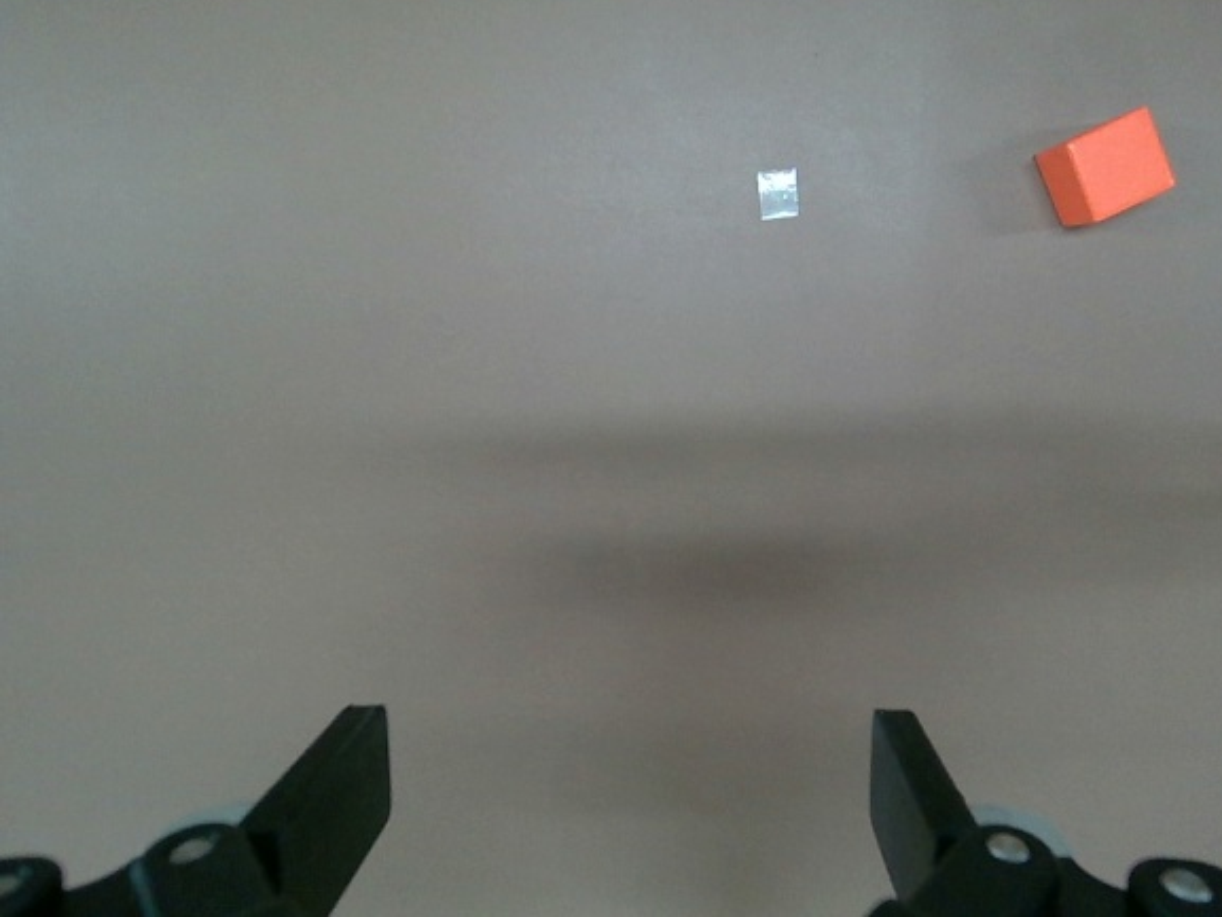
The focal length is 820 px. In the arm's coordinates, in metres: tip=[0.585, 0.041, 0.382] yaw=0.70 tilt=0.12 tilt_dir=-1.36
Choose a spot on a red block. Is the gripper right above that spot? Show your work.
Red block: pixel (1112, 166)
Spot straight below the gripper: (700, 400)
Error right in the image ≈ 0.240 m
Error up in the image ≈ 0.140 m
Image right, in the arm's axes = (cos(yaw), sin(yaw)) = (cos(0.70), sin(0.70)) = (0.765, 0.644)
Image up, in the arm's axes = (-sin(yaw), cos(yaw)) = (-0.644, 0.765)
Move = error right × image right + error up × image up = 0.240 × (0.765, 0.644) + 0.140 × (-0.644, 0.765) = (0.093, 0.262) m
New position = tip + move = (0.585, 0.041) + (0.093, 0.262) = (0.678, 0.303) m
Length of the move = √(0.093² + 0.262²) = 0.278 m
Lined up (within 0.02 m)? 0.278 ≥ 0.02, so no
